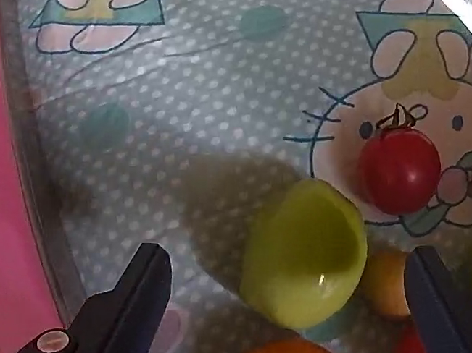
Q: In a mirror-image copy of the picture, is the green apple @ x=305, y=264 farther right than the red tomato @ x=399, y=170?
A: yes
Q: A horizontal line sweeps down the photo from the top edge. Which of the red tomato @ x=399, y=170 or the green apple @ x=305, y=264 does it touch first?
A: the red tomato
Q: In Hebrew reading order, which of the green apple @ x=305, y=264 or the red tomato @ x=399, y=170 would be read last?
A: the green apple
